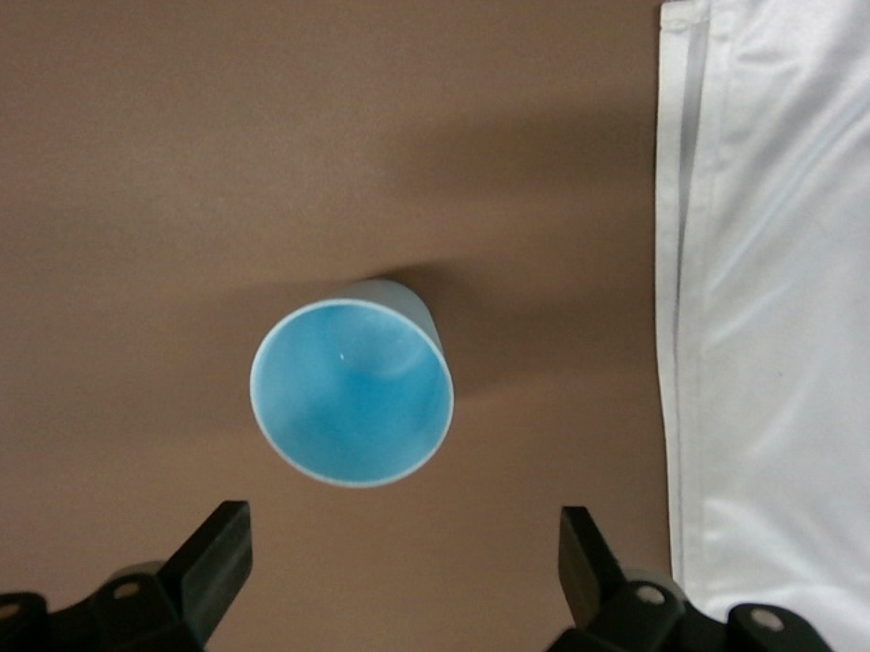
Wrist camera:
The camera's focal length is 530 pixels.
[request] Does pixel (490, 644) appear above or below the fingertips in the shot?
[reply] Below
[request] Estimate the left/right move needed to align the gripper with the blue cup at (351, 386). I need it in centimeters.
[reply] Left by 4 centimeters
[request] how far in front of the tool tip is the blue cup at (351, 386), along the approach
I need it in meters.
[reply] ~0.11 meters
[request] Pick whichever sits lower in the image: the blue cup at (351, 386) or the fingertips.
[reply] The fingertips
